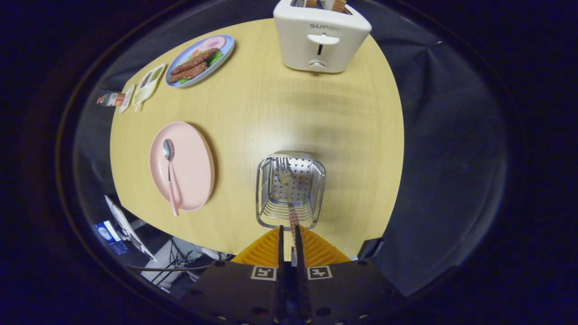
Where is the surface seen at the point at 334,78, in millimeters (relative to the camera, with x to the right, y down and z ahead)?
(82, -200, 229)

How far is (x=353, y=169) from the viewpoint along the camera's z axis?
0.263 meters

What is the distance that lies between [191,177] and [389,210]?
18.27 inches

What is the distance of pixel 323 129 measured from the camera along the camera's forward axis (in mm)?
251

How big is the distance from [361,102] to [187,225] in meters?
0.552

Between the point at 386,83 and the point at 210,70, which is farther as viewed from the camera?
the point at 386,83

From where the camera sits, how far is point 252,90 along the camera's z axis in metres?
0.234

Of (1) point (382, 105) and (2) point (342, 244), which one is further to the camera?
(2) point (342, 244)

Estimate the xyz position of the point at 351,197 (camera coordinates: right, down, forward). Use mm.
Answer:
(119, 75, 273)

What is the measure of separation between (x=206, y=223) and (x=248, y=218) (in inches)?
4.91

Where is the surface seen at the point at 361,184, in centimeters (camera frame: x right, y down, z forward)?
(13.8, 4.4, 26.9)

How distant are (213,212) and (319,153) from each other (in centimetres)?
27.8

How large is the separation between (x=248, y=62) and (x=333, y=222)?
1.429ft

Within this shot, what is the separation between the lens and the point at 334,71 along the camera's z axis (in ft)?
0.663

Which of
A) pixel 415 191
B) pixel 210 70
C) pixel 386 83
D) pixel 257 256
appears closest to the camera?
pixel 257 256

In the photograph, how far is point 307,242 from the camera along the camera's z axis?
0.346 feet

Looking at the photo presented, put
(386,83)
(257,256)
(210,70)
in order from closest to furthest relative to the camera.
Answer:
(257,256)
(210,70)
(386,83)

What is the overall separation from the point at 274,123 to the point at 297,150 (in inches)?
2.78

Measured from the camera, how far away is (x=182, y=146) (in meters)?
0.246

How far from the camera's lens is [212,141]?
252 millimetres

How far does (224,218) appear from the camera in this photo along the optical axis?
0.942 feet

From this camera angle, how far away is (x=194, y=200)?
26.6cm

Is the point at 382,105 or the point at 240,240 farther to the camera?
the point at 240,240
